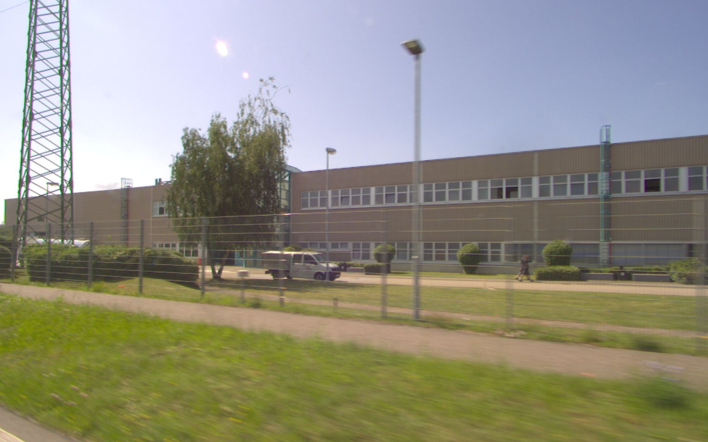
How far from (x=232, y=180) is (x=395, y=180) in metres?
21.6

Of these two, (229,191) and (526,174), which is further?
(526,174)

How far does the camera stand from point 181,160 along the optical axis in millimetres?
22724

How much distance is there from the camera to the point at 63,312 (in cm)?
739

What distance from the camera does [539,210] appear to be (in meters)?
35.1

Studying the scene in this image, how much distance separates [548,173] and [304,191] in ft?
78.6

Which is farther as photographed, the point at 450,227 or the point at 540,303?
the point at 450,227

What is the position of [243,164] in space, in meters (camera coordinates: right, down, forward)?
(-6.07, -2.94, 22.31)

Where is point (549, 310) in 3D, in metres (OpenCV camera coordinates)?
(6.19, 2.75, 12.99)

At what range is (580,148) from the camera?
112 feet

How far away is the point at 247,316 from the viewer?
8.10 metres

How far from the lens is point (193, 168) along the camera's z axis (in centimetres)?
2285

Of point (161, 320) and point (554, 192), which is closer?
point (161, 320)

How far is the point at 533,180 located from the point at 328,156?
2023 cm

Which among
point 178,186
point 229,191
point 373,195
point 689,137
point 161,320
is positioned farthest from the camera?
point 373,195

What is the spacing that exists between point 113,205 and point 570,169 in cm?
5825

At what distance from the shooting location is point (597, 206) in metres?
33.4

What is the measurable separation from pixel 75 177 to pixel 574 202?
39975 millimetres

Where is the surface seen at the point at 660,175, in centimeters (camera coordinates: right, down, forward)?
(2327, -330, 3182)

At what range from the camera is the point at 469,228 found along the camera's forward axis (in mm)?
37446

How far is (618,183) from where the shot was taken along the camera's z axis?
108ft

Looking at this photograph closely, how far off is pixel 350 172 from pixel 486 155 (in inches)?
533

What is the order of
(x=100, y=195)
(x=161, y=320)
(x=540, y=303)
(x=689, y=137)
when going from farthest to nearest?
(x=100, y=195) → (x=689, y=137) → (x=540, y=303) → (x=161, y=320)
